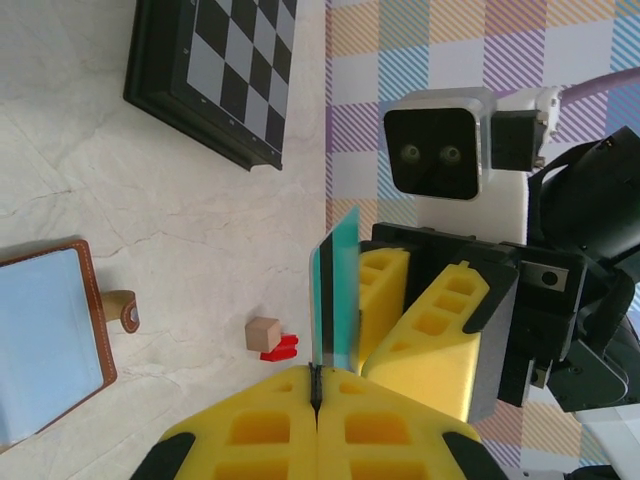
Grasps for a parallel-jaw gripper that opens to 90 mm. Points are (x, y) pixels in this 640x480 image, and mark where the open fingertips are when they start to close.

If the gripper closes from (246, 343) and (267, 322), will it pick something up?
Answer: Yes

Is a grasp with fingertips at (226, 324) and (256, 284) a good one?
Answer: No

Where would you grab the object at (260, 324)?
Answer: [[242, 348], [268, 311]]

